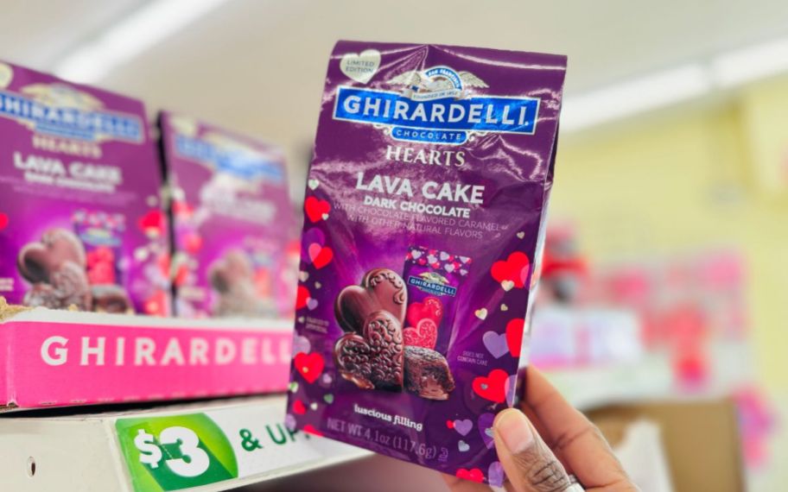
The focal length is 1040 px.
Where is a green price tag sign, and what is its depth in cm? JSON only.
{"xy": [175, 452], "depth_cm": 53.0}
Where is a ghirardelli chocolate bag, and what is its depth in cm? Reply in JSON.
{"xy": [422, 249], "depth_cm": 53.1}
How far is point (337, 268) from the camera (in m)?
0.549
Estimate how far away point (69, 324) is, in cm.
53.7
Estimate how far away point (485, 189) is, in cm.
52.3
